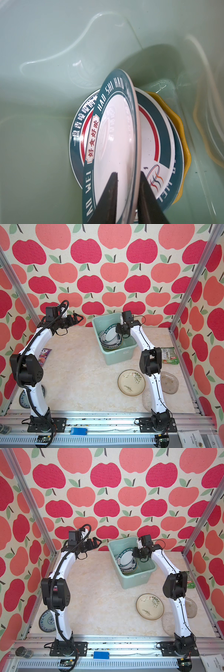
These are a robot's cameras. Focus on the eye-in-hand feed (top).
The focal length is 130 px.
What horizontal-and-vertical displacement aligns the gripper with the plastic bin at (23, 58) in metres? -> left by 0.102 m and up by 0.072 m
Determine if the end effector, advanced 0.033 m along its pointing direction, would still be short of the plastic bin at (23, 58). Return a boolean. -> true
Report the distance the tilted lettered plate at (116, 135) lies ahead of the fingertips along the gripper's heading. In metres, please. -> 0.046 m
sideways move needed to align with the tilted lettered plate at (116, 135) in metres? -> left by 0.010 m
